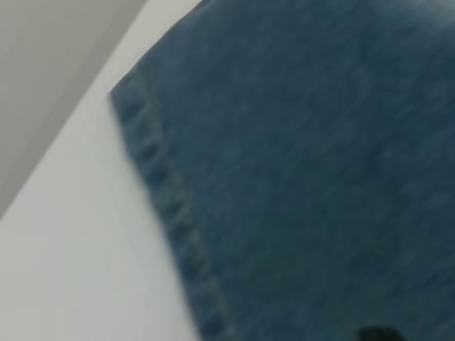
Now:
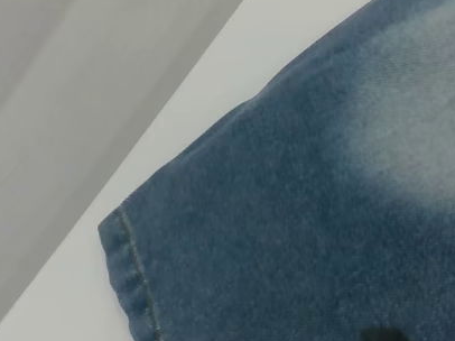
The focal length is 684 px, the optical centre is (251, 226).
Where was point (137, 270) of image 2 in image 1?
[155, 138]
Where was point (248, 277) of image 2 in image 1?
[279, 133]
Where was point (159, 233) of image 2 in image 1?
[177, 95]
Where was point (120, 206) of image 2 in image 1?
[133, 70]
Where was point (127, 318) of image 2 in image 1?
[147, 187]
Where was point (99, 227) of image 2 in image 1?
[111, 94]
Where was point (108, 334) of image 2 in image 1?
[128, 207]
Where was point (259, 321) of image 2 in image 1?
[294, 178]
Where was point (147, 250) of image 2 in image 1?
[165, 115]
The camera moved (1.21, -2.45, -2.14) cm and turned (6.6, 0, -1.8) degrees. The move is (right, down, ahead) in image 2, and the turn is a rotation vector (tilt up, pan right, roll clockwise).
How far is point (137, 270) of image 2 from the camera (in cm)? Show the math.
Match in image 1: (155, 138)
Lens distortion: small
With the camera's turn undone = (155, 138) rotated by (-6.6, 0, 1.8) degrees = (157, 214)
Disparity in y = 214 - 270 = -56 px
Pixels from centre = 214 - 226 = -12 px
Depth = (focal length × move down - pixels from centre × move ahead) / disparity = (684 × (-2.45) - (-12) × (-2.14)) / (-56) = (-1675.8 - 25.68) / (-56) = -1701.48 / (-56) = 30.4 cm
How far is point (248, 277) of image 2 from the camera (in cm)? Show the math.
Match in image 1: (279, 133)
Lens distortion: small
With the camera's turn undone = (279, 133) rotated by (-6.6, 0, 1.8) degrees = (280, 213)
Disparity in y = 213 - 277 = -64 px
Pixels from centre = 213 - 226 = -13 px
Depth = (focal length × move down - pixels from centre × move ahead) / disparity = (684 × (-2.45) - (-13) × (-2.14)) / (-64) = (-1675.8 - 27.82) / (-64) = -1703.62 / (-64) = 26.6 cm
